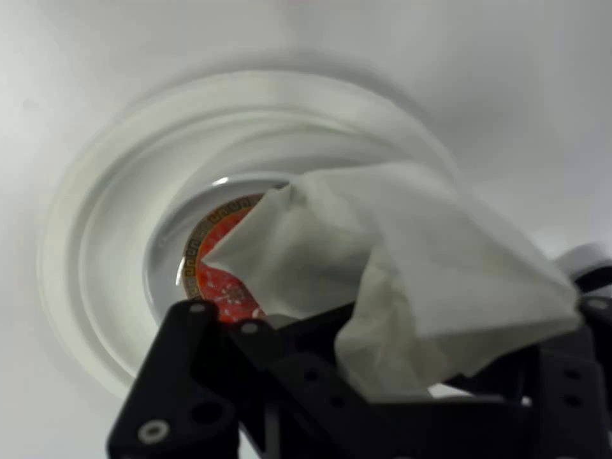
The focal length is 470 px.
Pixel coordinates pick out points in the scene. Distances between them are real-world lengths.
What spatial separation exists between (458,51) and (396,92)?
0.84 inches

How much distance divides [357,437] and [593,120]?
0.14 metres

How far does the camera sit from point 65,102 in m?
0.14

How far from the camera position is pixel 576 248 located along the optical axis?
0.602 feet

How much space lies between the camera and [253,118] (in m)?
0.15

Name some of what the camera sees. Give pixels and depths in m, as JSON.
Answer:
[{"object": "plate", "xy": [62, 255], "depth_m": 0.161}]

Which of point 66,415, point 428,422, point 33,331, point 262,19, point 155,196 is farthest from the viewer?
point 66,415

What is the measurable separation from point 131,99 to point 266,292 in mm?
73

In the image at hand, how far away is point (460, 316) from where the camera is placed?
0.12 metres

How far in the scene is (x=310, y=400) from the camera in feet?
0.28

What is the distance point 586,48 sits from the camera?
0.486 feet

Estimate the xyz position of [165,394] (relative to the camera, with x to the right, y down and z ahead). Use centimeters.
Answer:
(-2.7, 3.2, 9.0)

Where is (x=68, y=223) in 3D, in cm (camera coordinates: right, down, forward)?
(-7.9, -0.2, 15.4)

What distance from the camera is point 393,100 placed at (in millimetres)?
149

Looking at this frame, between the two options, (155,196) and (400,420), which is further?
(155,196)

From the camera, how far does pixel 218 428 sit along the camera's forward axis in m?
0.08

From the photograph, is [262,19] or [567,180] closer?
[262,19]

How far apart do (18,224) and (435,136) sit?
0.14 m
